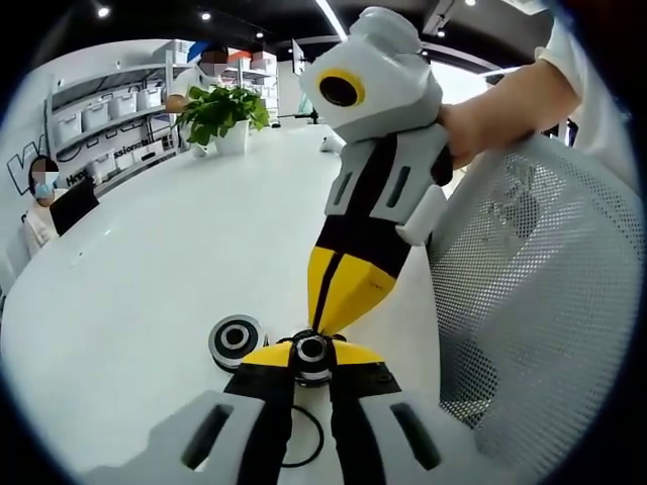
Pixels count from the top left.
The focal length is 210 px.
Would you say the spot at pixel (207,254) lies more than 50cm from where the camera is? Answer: nope
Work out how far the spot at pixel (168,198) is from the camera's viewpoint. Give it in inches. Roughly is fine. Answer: 16in
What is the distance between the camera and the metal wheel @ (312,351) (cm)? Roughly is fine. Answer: 13cm
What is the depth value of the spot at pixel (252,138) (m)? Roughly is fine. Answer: 1.04m
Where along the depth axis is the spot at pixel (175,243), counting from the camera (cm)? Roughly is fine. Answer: 25cm
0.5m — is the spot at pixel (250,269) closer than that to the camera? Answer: yep
